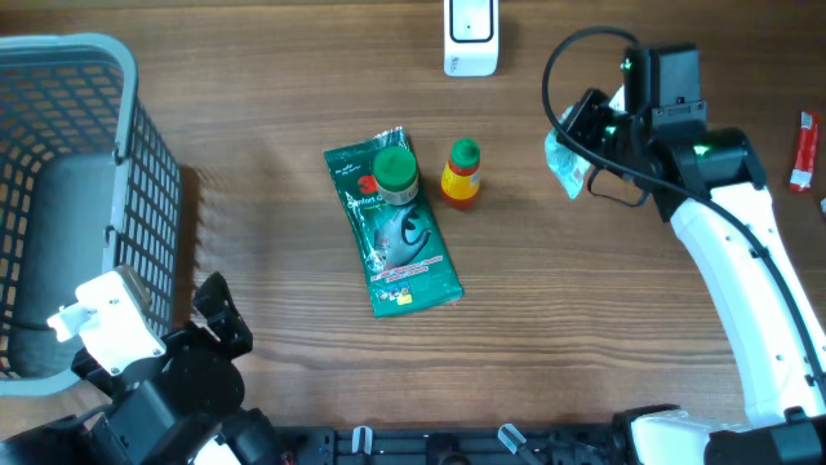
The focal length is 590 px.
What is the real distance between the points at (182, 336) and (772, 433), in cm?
43.7
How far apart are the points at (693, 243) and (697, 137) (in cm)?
8.8
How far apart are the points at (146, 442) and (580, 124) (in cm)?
50.3
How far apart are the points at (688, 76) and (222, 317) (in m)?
0.453
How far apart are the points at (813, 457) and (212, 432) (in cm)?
39.5
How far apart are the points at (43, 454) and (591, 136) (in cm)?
55.7
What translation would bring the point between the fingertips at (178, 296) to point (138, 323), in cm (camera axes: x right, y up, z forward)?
-3.8, -2.6, -0.3
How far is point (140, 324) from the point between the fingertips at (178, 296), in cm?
4.7
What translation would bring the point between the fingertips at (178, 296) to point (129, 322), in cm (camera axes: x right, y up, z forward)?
-4.1, -2.3, -1.6
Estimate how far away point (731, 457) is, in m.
0.438
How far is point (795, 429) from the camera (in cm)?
38.4
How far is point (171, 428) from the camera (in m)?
0.368
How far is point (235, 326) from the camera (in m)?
0.514
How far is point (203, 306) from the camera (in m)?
0.503
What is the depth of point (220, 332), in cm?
51.5
